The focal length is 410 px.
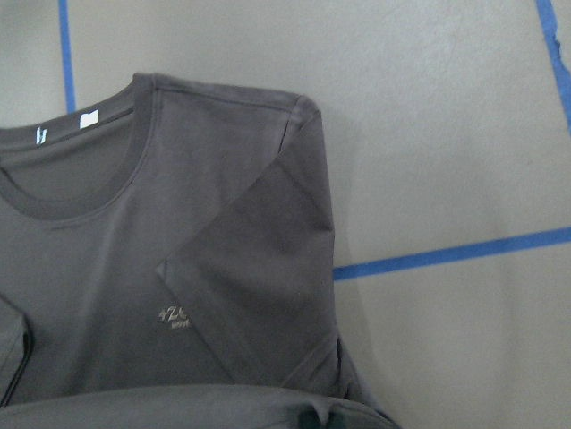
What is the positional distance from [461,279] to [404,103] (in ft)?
0.446

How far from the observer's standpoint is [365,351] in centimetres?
29.9

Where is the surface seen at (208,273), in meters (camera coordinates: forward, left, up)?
(0.333, 0.062, -0.047)

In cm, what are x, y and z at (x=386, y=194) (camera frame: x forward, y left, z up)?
(30.8, -7.5, 1.5)

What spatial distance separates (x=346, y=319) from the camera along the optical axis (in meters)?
0.304

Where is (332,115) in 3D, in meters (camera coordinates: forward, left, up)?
(0.325, -0.037, 0.078)

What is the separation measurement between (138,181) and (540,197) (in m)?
0.312

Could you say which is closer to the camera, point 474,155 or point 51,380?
point 474,155

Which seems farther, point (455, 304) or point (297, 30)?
point (297, 30)

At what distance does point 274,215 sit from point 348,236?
0.059 m

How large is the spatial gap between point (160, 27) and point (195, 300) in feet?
0.804

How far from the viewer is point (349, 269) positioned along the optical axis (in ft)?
1.011

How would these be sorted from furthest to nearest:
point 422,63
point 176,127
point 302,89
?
point 176,127 → point 302,89 → point 422,63

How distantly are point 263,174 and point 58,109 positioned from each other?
219 millimetres

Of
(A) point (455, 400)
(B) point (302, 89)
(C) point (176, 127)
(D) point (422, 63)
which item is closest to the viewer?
(A) point (455, 400)

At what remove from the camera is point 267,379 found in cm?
31.0

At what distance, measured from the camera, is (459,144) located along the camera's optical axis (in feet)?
0.981

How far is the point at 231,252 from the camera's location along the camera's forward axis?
0.329 metres

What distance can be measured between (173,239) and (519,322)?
0.265 metres

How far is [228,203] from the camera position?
1.097 ft

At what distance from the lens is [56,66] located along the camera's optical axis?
398 mm

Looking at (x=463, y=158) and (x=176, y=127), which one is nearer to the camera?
(x=463, y=158)

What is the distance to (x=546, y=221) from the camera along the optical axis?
0.280 m
